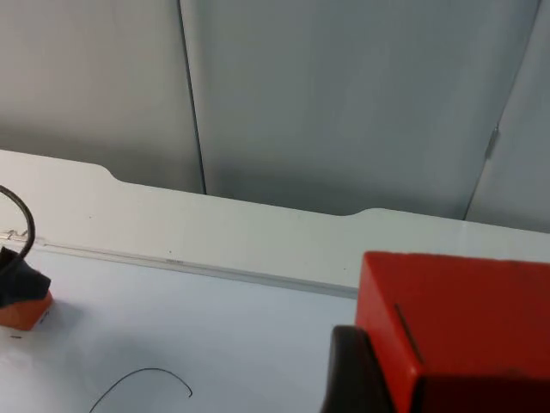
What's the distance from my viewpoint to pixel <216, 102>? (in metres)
0.729 metres
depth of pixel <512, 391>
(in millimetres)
81 millimetres
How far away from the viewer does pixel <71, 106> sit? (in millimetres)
808 millimetres
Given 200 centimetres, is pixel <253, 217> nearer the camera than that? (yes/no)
yes
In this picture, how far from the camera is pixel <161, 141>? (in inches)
31.7 inches
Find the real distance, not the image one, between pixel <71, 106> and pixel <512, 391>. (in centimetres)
83.0 centimetres
